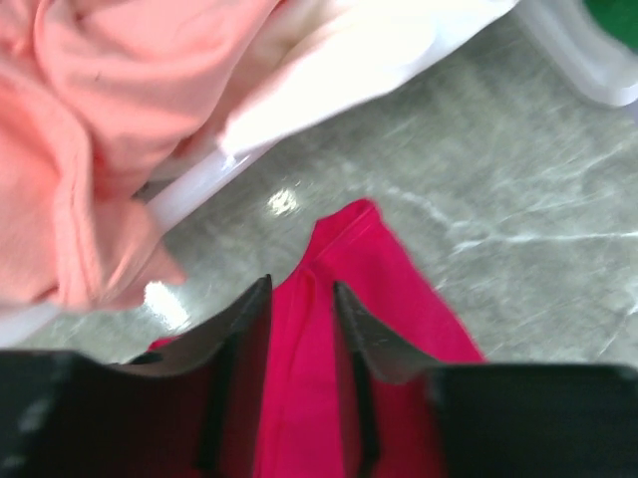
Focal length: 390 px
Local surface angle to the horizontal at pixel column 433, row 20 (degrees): 14
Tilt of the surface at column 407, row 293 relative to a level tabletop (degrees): 11
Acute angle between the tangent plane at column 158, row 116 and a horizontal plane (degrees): 37
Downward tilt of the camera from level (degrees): 85
